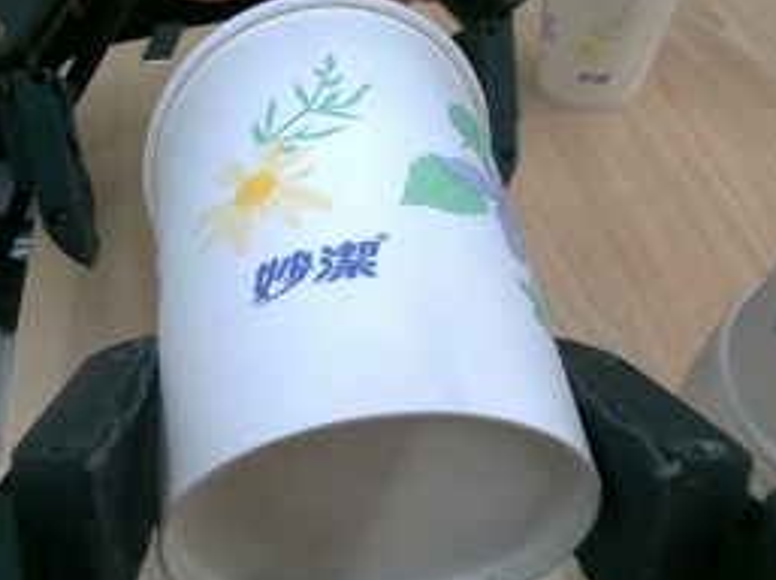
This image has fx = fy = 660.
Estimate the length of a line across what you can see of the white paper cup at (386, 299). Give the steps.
Physical size ~ 5.0 cm
Edges: (161, 368), (525, 258)
Size in pixels = sqrt((525 - 161)**2 + (368 - 258)**2) = 380 px
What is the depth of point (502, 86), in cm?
15.6
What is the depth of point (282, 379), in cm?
7.0
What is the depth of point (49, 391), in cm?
28.7
